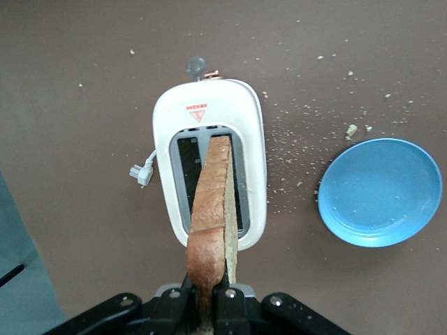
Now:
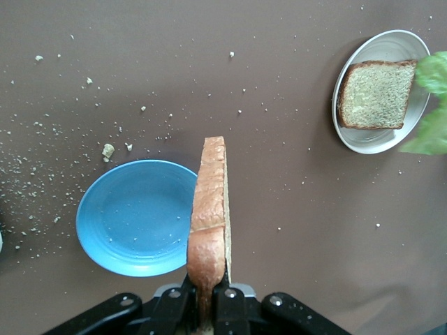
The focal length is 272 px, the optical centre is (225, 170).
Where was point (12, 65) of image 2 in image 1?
[301, 63]
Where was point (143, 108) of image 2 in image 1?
[387, 96]
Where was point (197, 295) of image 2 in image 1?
on the gripper
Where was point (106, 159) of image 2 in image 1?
[348, 137]
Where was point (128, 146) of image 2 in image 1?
[368, 128]
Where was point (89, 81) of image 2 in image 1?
[350, 73]
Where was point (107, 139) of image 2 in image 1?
[352, 121]
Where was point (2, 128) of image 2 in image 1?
[284, 109]
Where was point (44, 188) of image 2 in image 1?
[297, 157]
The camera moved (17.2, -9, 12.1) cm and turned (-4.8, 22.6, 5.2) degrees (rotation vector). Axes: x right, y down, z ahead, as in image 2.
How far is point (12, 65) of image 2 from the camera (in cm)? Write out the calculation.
Match in image 1: (301, 63)
Lens distortion: small
With the camera's turn undone = (301, 63) rotated by (4.8, -22.6, -5.2) degrees = (181, 37)
Parallax in x = 181 − 12 = 169 px
Pixels from centre = 181 − 225 = -44 px
Depth = (focal length × move right − pixels from centre × move ahead) ÷ parallax = (272 × 17.2 − (-44) × 12.1) ÷ 169 = (4678.4 − (-532.4)) ÷ 169 = 5210.8 ÷ 169 = 30.8 cm
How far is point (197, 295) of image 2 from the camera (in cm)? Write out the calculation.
Match in image 1: it moves with the camera, so can't triangulate
Depth by eye ≈ 12.7 cm
